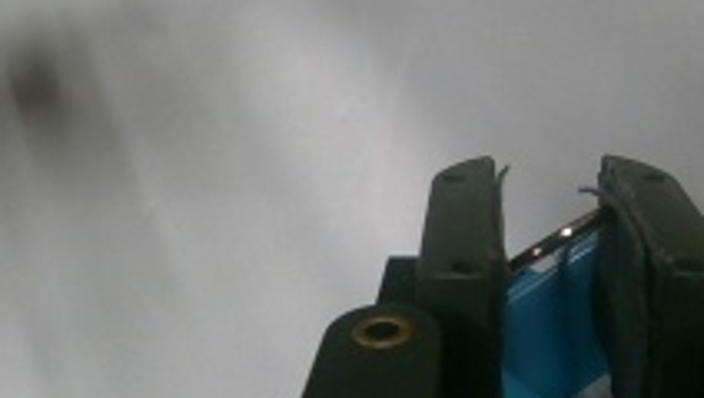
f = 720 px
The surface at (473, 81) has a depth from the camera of 0.176m.
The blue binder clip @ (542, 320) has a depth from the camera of 0.094m.
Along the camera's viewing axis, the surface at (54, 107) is 0.233m out.
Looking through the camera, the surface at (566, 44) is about 0.170m away.
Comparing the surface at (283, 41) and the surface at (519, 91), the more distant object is the surface at (283, 41).
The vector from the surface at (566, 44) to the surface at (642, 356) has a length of 0.113m.
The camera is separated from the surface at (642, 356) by 0.074m.
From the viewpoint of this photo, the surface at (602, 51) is 0.165m away.
